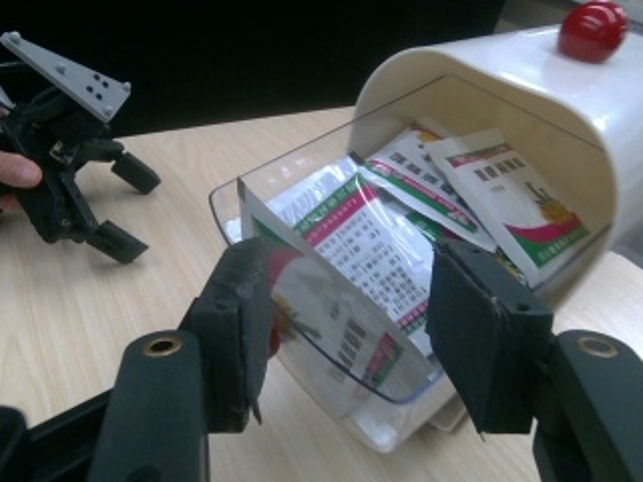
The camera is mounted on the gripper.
Does the surface at column 368, row 31 lie farther from the camera than the surface at column 197, row 75? Answer: yes
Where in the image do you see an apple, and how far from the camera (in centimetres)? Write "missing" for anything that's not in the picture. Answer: missing
I'm trying to figure out how much farther back the surface at column 89, row 99 is than the red knob at pixel column 591, row 29. Any idea? (in centimetres) Round it. Reply in plain English. Write "missing" for anything that's not in the picture. Answer: Approximately 10 cm.
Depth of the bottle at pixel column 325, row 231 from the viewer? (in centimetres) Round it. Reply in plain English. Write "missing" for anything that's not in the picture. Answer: missing
